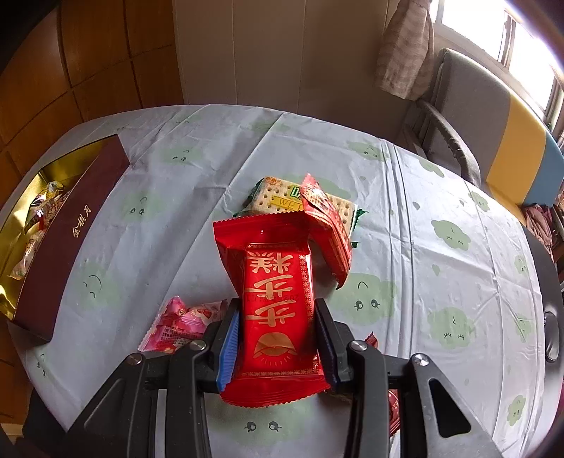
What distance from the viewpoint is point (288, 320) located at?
0.326 ft

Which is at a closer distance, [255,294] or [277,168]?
[255,294]

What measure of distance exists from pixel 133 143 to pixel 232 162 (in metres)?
0.212

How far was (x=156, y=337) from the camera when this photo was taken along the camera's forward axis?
112 millimetres

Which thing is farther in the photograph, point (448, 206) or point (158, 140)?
point (158, 140)

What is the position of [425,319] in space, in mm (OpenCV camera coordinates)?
(131, 65, 150)

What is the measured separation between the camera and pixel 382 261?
0.591 feet

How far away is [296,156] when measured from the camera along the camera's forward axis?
254mm

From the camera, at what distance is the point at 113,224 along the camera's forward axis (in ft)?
0.618

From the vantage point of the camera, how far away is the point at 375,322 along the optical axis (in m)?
0.150

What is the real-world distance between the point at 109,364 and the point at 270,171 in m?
0.249

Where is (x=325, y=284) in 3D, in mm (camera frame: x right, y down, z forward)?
(38, 30, 165)

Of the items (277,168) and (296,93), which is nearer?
(277,168)

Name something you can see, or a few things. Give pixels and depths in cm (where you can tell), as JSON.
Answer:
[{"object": "green-edged cracker packet", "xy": [271, 199], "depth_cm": 18.5}, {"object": "gathered curtain", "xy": [405, 49]}, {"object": "grey chair", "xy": [469, 106]}, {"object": "pink packet", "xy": [179, 324], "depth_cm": 11.6}]

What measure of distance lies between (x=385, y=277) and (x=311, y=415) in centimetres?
12.7

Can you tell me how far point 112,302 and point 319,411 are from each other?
0.183m

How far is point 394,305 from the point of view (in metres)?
0.157

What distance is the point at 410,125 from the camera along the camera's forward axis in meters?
0.862
